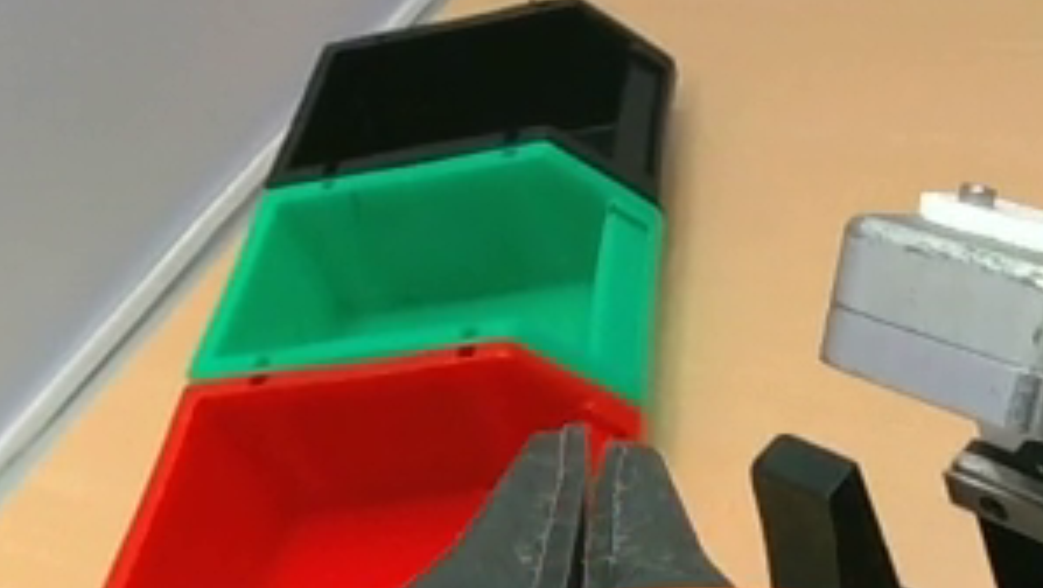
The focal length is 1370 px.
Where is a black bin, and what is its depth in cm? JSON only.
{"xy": [551, 68], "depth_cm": 71.1}
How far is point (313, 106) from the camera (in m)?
0.68
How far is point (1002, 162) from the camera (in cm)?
63.9
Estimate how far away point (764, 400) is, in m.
0.57
